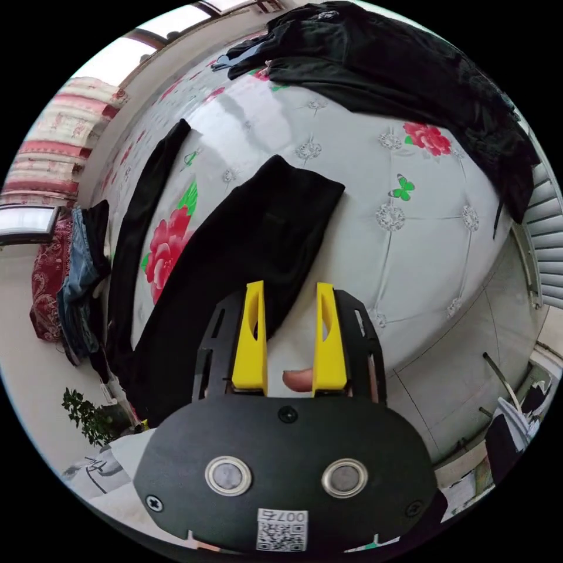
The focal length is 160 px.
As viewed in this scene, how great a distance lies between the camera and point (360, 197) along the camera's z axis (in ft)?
0.563

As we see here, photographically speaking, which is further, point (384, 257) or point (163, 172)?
point (163, 172)

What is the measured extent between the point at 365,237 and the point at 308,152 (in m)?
0.149

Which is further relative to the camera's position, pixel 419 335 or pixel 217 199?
pixel 217 199

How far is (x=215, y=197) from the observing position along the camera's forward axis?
242 millimetres

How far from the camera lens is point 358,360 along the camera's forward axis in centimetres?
6.6

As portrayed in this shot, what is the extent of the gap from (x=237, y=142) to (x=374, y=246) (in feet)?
0.973

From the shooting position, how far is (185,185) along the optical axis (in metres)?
0.272

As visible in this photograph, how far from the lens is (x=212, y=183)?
245 millimetres

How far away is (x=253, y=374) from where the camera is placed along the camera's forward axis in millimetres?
63

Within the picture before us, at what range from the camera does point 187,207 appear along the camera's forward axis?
26.7 centimetres

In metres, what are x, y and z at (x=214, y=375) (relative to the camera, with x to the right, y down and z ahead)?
(-0.029, 0.038, 0.061)

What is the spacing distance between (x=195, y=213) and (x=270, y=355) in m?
0.273

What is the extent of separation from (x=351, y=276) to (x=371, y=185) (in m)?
0.122

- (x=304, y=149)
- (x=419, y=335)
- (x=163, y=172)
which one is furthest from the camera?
(x=163, y=172)

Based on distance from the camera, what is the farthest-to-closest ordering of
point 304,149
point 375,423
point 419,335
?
point 304,149 > point 419,335 > point 375,423

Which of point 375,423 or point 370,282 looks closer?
point 375,423

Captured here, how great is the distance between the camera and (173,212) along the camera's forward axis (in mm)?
284

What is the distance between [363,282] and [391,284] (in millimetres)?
33

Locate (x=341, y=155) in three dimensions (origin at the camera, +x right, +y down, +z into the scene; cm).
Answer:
(8.1, -18.2, 17.5)

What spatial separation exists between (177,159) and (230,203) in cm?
31.1

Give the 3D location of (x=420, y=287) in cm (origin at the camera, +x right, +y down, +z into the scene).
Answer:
(15.9, 0.0, 15.1)

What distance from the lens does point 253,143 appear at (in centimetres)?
21.6
